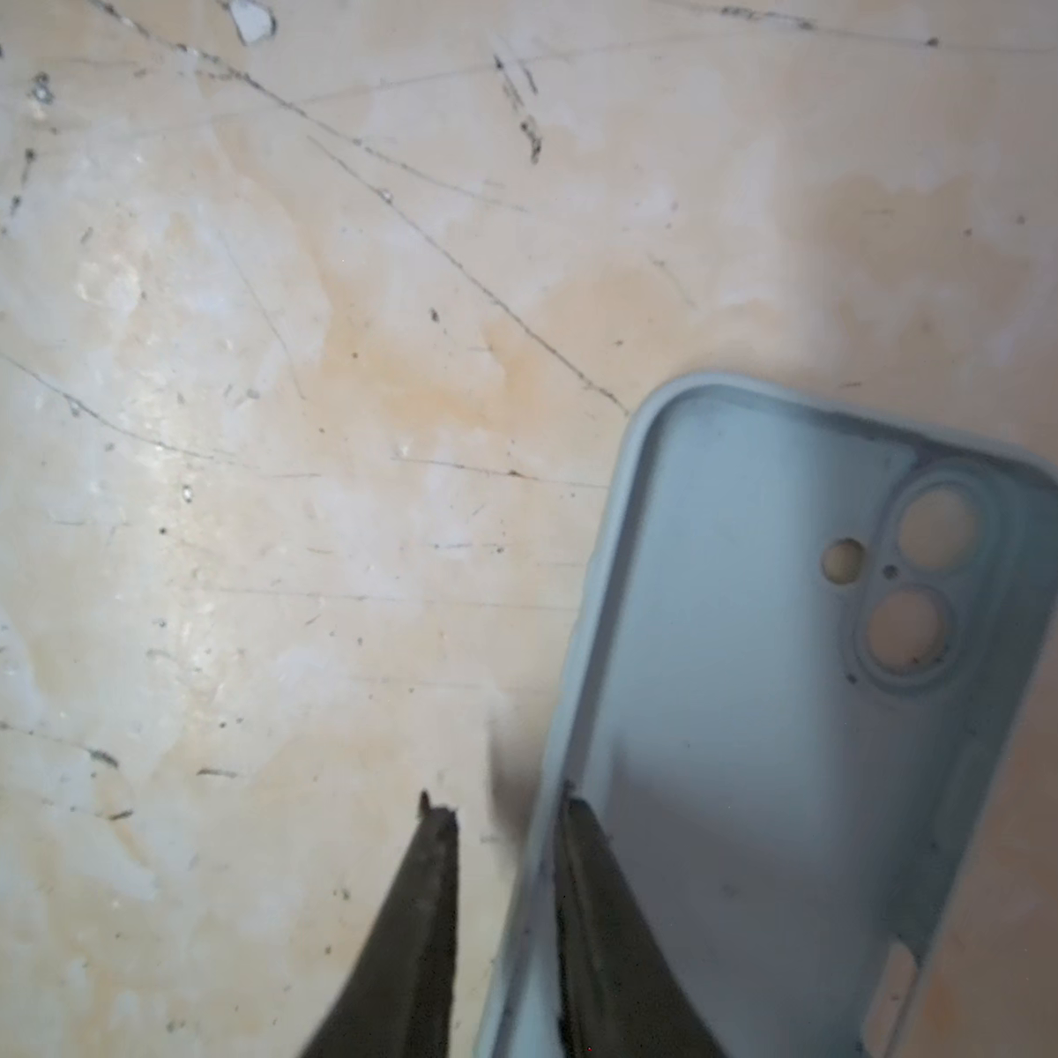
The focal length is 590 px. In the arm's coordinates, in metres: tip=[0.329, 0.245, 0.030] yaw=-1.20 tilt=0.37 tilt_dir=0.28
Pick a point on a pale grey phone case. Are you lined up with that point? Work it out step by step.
Pale grey phone case: at (784, 769)
Where the gripper would land: (494, 793)
Error right in the picture ≈ 0.054 m
Error up in the picture ≈ 0.005 m
Picture right, in the arm's axes = (cos(yaw), sin(yaw)) = (cos(-1.20), sin(-1.20)) = (0.362, -0.932)
Picture up, in the arm's axes = (-sin(yaw), cos(yaw)) = (0.932, 0.362)
Move = error right * picture right + error up * picture up = 0.054 * (0.362, -0.932) + 0.005 * (0.932, 0.362) = (0.024, -0.049) m
Goal = tip + move = (0.329, 0.245) + (0.024, -0.049) = (0.353, 0.196) m
Length of the move = sqrt(0.024^2 + (-0.049)^2) = 0.055 m
Lined up (within 0.02 m)? 0.055 >= 0.02, so no
